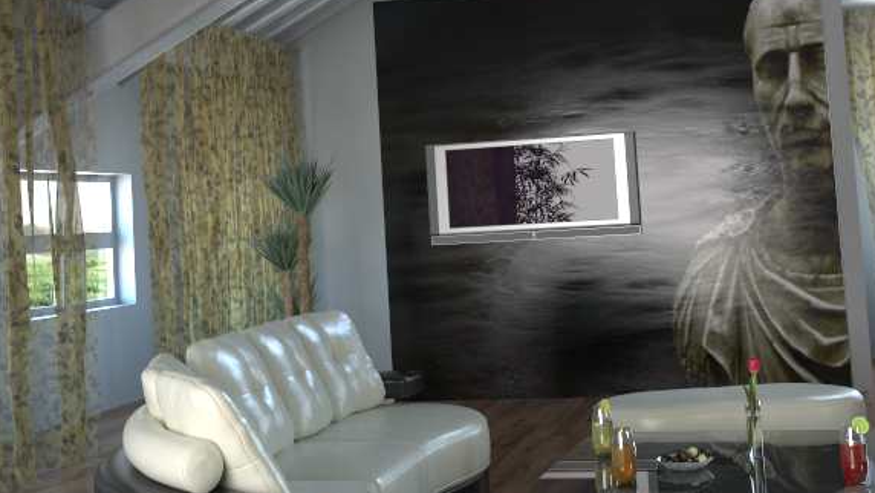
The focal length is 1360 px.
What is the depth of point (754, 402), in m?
4.467
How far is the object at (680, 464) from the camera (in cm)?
436.6
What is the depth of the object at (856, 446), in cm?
400.1
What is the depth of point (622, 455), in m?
4.141
